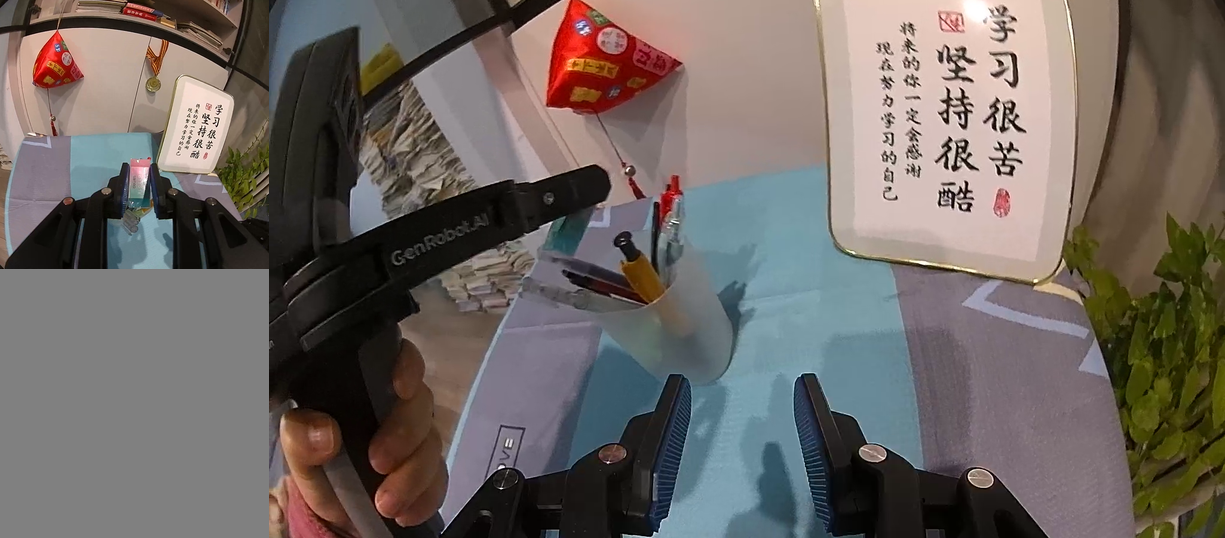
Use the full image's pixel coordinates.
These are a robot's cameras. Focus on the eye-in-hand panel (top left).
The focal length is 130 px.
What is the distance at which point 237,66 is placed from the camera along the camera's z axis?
485mm

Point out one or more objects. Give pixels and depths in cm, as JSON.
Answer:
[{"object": "red pouch", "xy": [55, 64], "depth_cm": 26.4}, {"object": "medal", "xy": [153, 83], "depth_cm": 50.0}]

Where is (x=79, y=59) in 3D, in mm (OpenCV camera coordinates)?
(-201, -269, 370)

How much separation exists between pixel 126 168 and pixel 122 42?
1.464 ft

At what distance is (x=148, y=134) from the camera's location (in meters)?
0.416

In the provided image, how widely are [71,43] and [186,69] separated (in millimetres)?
494

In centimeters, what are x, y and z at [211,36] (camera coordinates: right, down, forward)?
(43.7, -57.7, 47.1)

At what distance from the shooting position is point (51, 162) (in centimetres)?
25.8

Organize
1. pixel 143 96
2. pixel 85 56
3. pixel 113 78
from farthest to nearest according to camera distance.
pixel 143 96 → pixel 113 78 → pixel 85 56

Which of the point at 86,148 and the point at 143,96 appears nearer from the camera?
the point at 86,148

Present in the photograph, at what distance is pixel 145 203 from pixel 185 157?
0.767 feet

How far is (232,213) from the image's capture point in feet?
0.731

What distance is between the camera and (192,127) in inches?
11.15

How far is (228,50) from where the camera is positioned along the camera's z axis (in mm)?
472

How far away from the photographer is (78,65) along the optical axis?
385 mm

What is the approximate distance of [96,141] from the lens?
347 mm

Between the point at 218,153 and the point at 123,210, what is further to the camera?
the point at 218,153

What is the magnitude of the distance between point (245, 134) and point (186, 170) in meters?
0.611
